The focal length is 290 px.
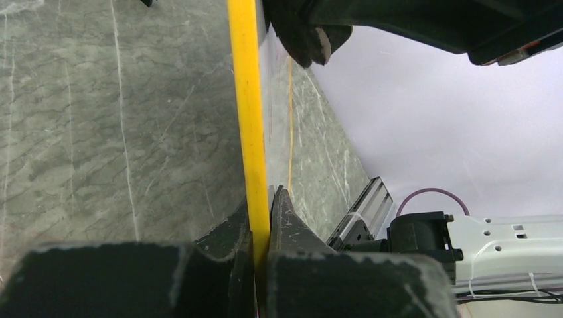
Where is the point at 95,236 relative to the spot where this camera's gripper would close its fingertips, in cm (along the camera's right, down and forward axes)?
(-13.0, 3.8, 5.8)

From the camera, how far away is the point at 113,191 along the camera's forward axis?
9.01 inches

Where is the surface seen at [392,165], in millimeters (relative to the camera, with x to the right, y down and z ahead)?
(250, 12, 643)

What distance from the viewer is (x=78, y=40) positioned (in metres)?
0.255

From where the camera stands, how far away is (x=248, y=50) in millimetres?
67

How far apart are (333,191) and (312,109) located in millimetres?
164

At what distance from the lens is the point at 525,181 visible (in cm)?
52.9

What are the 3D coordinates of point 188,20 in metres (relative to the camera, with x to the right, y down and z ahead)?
(-0.123, -0.185, 0.377)

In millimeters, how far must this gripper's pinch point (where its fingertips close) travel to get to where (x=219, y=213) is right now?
163

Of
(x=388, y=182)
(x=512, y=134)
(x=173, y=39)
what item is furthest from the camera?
(x=388, y=182)

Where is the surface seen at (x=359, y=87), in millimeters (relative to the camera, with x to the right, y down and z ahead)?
(170, -159, 618)

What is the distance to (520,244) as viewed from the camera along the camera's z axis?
29.5cm

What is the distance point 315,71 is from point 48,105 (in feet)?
1.710

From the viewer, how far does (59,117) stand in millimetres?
220

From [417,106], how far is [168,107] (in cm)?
48.4

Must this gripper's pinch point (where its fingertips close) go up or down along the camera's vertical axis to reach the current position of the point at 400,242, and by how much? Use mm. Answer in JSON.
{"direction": "down", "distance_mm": 83}

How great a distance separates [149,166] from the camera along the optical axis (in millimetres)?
260

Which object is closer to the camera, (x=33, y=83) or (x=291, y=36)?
(x=291, y=36)

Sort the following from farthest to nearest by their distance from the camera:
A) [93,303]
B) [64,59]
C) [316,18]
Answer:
[64,59] > [316,18] > [93,303]

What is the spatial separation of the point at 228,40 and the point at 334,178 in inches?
11.29

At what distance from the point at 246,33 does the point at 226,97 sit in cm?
32.0

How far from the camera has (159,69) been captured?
0.310 m

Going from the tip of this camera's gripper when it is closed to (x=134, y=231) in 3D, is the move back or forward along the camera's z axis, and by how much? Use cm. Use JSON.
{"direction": "forward", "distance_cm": 8.0}

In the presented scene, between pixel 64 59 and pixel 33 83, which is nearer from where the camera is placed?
pixel 33 83

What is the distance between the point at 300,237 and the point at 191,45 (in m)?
0.348

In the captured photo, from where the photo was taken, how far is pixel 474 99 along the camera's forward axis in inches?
20.75

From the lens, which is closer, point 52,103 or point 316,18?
point 316,18
